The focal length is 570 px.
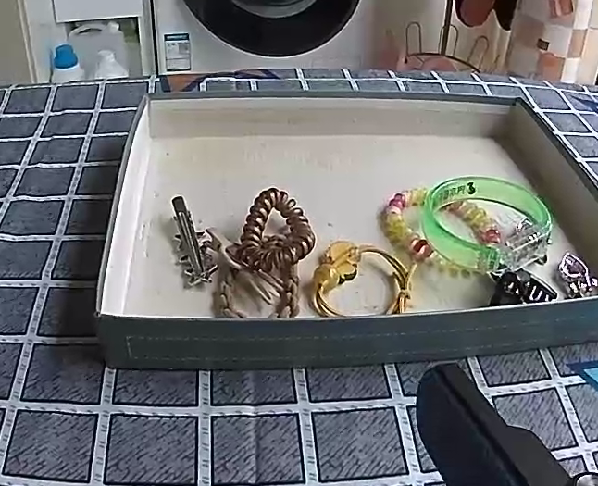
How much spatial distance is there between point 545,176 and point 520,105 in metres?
0.065

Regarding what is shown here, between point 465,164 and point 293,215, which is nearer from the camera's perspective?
point 293,215

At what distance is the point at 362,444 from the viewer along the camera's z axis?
0.230m

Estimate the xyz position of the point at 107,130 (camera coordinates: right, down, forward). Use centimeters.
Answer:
(-14.2, -8.4, 40.6)

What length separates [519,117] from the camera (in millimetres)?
416

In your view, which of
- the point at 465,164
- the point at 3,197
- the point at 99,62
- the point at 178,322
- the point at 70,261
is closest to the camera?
the point at 178,322

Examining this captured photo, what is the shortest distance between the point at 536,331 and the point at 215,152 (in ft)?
0.784

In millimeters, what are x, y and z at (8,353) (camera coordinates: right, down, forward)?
(-136, 55, 245)

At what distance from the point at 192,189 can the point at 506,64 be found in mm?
1021

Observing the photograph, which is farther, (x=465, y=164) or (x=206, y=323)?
(x=465, y=164)

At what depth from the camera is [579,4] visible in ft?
3.224

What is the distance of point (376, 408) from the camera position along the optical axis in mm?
245

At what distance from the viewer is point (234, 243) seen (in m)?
0.299

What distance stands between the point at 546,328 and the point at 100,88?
387mm

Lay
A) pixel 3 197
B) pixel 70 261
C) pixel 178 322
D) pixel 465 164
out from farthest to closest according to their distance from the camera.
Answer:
pixel 465 164
pixel 3 197
pixel 70 261
pixel 178 322

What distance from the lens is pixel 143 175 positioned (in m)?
0.358

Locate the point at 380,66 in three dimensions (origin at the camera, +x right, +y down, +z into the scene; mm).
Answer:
(228, -458, 1452)

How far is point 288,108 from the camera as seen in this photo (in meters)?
0.399

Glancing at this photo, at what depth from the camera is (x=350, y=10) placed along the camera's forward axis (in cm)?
119.0

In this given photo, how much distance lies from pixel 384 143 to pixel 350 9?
897mm

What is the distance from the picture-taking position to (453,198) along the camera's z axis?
34.0 cm

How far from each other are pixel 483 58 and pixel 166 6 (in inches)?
32.44

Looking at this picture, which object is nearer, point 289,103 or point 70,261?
point 70,261
